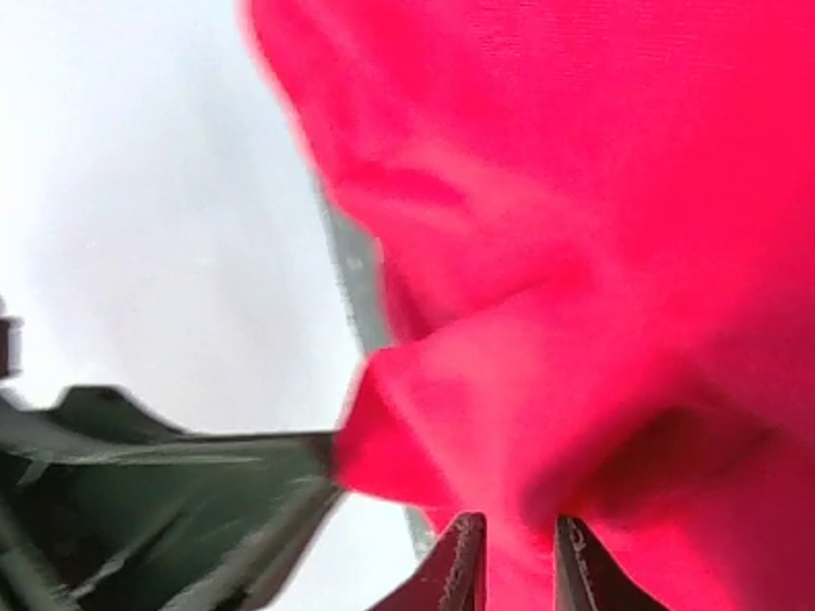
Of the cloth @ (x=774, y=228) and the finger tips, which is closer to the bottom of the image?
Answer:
The finger tips are closer to the bottom edge than the cloth @ (x=774, y=228).
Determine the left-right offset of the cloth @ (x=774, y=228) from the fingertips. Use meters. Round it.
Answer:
From here, 0.03 m right.
